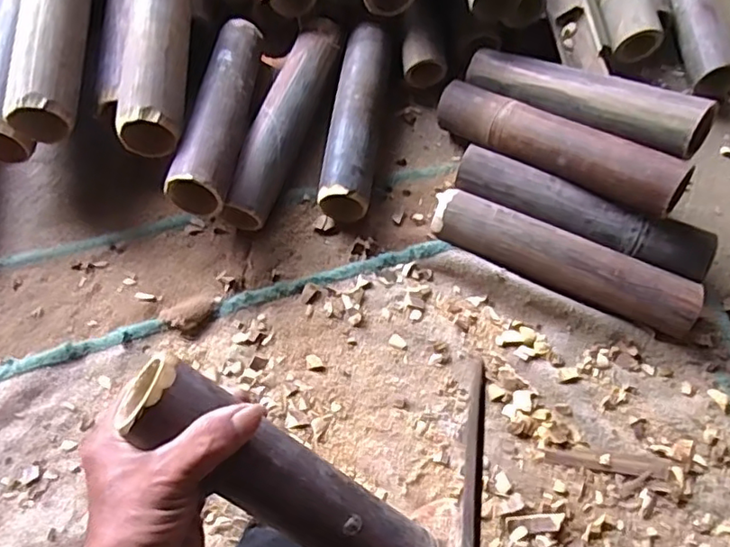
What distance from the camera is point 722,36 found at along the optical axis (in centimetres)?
72.1

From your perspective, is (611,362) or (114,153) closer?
(611,362)

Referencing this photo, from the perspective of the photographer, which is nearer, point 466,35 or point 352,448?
point 352,448

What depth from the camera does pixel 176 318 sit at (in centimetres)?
60.8

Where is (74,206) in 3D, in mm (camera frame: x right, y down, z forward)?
(-319, -72, 661)

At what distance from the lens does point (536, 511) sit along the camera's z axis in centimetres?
53.8

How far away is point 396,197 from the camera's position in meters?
0.676

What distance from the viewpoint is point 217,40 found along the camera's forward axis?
0.704 metres

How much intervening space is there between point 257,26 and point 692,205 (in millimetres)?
555

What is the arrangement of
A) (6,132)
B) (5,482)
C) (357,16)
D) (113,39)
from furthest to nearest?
(357,16) → (113,39) → (6,132) → (5,482)

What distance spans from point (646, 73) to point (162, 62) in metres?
0.577

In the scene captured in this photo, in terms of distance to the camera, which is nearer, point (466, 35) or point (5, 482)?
point (5, 482)

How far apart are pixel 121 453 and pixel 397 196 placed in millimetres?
421

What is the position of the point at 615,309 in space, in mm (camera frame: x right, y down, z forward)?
(251, 37, 587)

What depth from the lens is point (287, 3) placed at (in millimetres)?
694

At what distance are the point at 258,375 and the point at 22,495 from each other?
23.8 cm

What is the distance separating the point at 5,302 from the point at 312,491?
42.5cm

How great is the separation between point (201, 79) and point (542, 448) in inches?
20.53

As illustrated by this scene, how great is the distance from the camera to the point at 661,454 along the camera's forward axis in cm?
55.6

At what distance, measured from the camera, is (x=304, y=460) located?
38.7 centimetres

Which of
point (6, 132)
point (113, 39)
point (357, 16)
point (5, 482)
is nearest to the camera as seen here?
point (5, 482)

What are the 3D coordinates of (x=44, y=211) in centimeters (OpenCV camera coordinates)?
(-35.5, -6.7, 66.8)

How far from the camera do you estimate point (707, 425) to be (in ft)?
1.871
